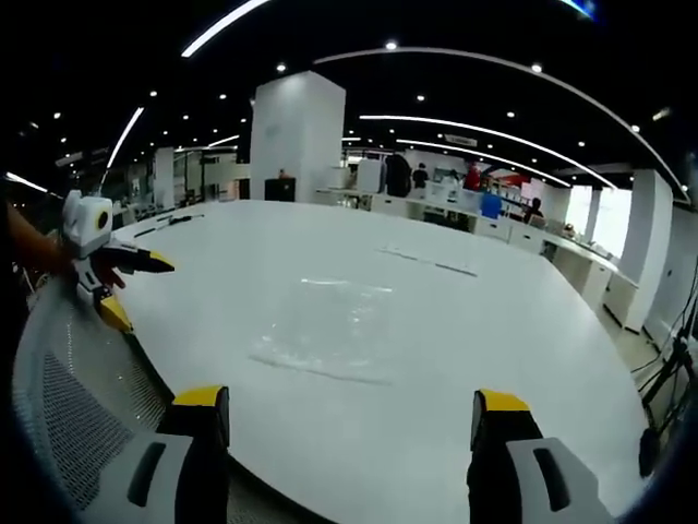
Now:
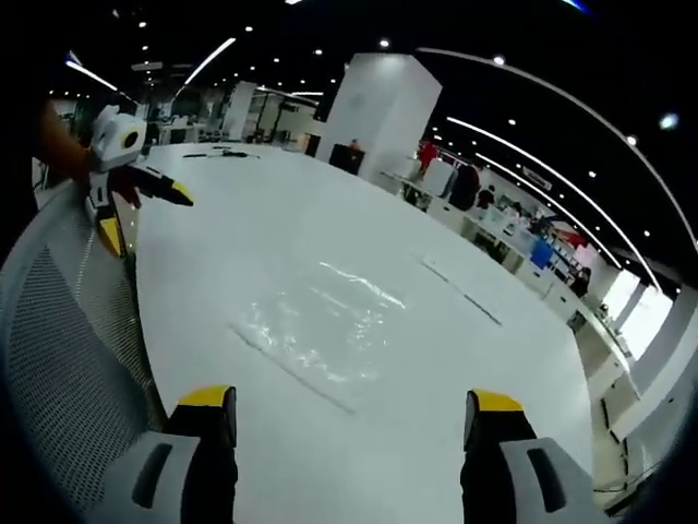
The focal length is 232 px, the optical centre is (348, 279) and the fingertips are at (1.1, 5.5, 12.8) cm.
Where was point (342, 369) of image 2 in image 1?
[359, 355]
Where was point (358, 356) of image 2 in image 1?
[368, 341]
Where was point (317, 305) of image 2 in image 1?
[315, 313]
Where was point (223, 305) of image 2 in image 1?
[235, 343]
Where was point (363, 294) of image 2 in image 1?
[350, 292]
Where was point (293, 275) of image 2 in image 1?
[284, 299]
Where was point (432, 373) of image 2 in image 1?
[437, 332]
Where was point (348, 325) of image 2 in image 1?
[349, 320]
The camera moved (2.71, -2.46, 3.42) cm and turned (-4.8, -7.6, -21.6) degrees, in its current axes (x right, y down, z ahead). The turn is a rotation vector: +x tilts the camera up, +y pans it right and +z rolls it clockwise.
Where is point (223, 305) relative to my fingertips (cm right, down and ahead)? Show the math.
In image 1: (235, 343)
Lens distortion: significant, but it mostly cancels in the depth
With the camera's turn undone = (235, 343) rotated by (4.8, 7.6, 21.6) degrees = (261, 283)
Parallax in x = 261 - 223 = 38 px
Pixels from centre = 261 - 348 = -87 px
Depth = (focal length * move right - pixels from centre * move ahead) / parallax = (232 * 2.71 - (-87) * 3.42) / 38 = (628.72 - (-297.54)) / 38 = 926.26 / 38 = 24.4 cm
Right of the camera: about -14.9 cm
Down from the camera: about 3.1 cm
From the fingertips = (right, down, depth) - fingertips = (-14.9, 3.1, 24.4) - (1.1, 5.5, 12.8) = (-16.0, -2.4, 11.6) cm
Is that point where the fingertips would close? no
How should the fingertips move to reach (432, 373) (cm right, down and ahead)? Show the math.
In image 1: (437, 332)
Lens distortion: too large to triangulate
Depth: about 27.8 cm
Right of the camera: about 11.2 cm
Down from the camera: about 12.7 cm
From the fingertips = (right, down, depth) - fingertips = (11.2, 12.7, 27.8) - (1.1, 5.5, 12.8) = (10.1, 7.2, 15.0) cm
Is that point where the fingertips would close? no
